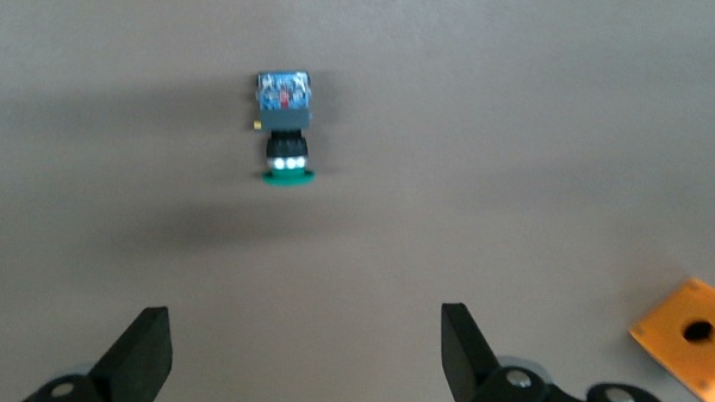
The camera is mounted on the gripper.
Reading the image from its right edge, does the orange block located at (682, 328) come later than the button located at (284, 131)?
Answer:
no
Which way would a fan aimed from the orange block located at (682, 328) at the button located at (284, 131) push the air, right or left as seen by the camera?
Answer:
left
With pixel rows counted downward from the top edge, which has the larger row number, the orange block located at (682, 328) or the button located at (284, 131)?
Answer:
the orange block
